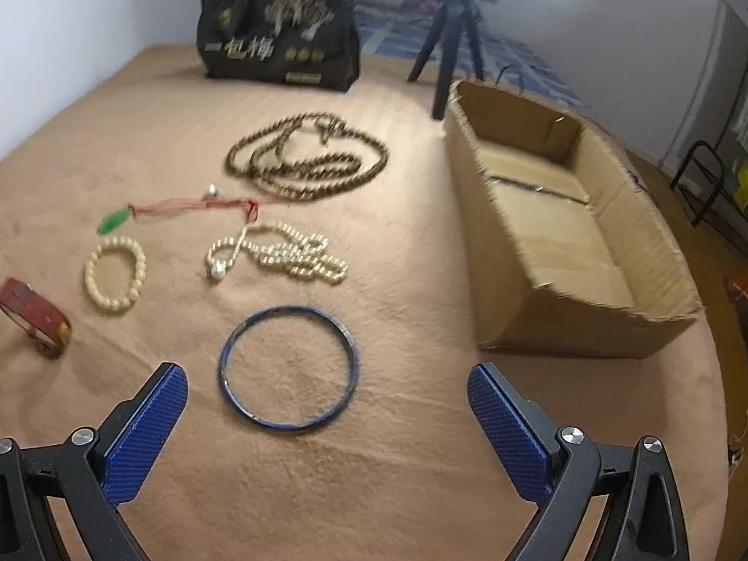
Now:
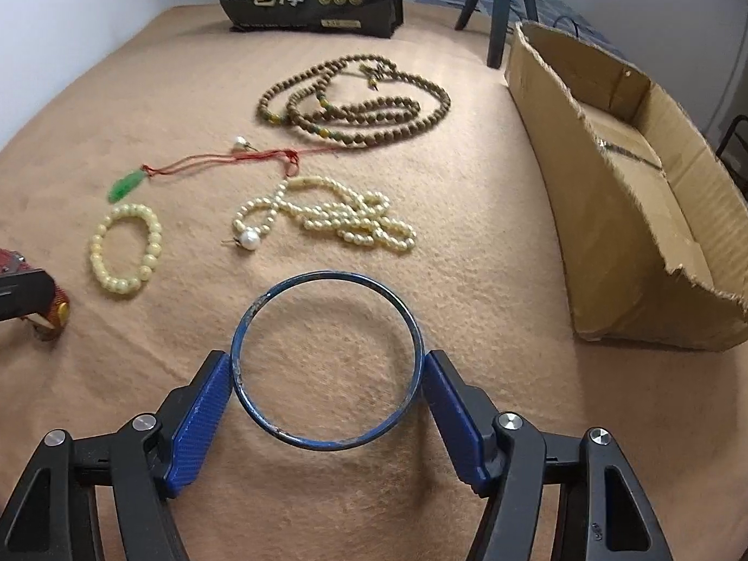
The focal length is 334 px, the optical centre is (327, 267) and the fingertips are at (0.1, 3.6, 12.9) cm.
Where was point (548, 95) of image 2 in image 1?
[464, 152]
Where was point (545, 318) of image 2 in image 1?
[452, 332]
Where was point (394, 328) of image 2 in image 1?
[326, 339]
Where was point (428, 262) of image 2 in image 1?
[356, 290]
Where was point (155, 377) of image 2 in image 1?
[143, 376]
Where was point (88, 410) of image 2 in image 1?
[85, 404]
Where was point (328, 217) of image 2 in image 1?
[278, 255]
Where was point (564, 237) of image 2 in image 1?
[473, 268]
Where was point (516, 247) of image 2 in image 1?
[429, 278]
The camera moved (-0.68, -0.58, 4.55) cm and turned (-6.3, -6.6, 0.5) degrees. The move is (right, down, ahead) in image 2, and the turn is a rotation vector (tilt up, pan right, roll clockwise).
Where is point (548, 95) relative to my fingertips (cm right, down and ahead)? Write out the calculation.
Same point in image 1: (464, 152)
Lens distortion: too large to triangulate
Depth ≈ 13.6 cm
Right of the camera ≈ 12.1 cm
Down from the camera ≈ -9.5 cm
Offset = (right, down, depth) − fingertips = (12.1, -9.5, 13.6) − (0.1, 3.6, 12.9) = (12.0, -13.1, 0.7) cm
Between the fingers? no
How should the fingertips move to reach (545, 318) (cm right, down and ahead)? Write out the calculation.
Same point in image 1: (452, 332)
Lens distortion: too large to triangulate
Depth ≈ 12.4 cm
Right of the camera ≈ 9.7 cm
Down from the camera ≈ 2.2 cm
Offset = (right, down, depth) − fingertips = (9.7, 2.2, 12.4) − (0.1, 3.6, 12.9) = (9.6, -1.4, -0.5) cm
Between the fingers? no
